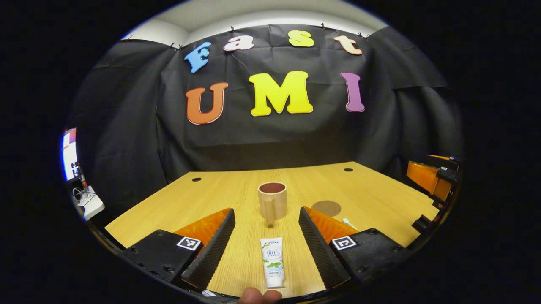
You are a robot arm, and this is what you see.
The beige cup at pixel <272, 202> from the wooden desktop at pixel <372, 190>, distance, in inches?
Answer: Estimated: 14.0 in.
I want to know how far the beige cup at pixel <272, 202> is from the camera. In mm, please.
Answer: Roughly 259 mm from the viewpoint.
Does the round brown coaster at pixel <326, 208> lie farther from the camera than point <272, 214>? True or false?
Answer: true
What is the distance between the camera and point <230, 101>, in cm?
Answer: About 68.6 cm.
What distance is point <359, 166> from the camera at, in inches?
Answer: The depth is 23.5 in.
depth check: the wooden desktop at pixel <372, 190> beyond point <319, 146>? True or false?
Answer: false
